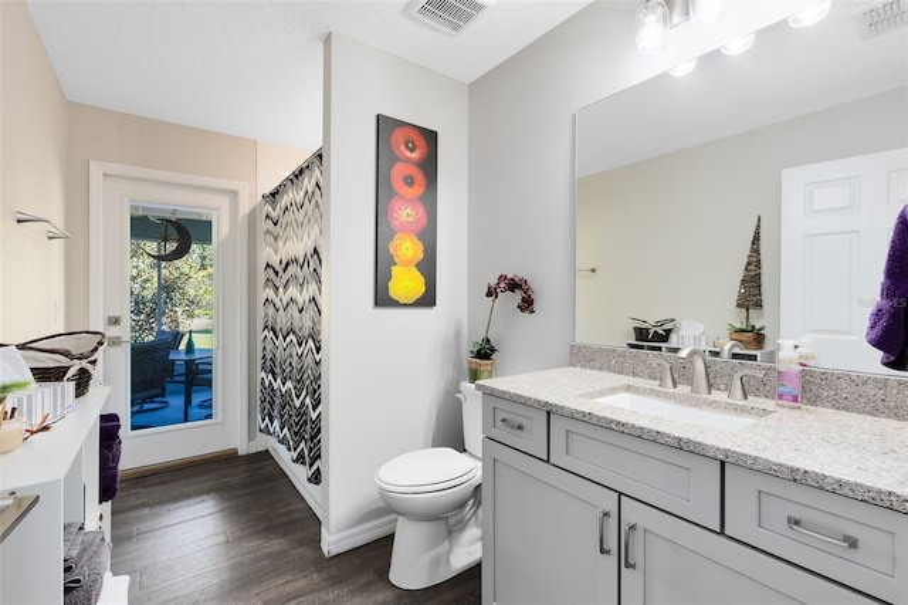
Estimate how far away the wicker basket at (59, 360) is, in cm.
140.4
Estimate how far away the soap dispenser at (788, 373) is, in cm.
123.2
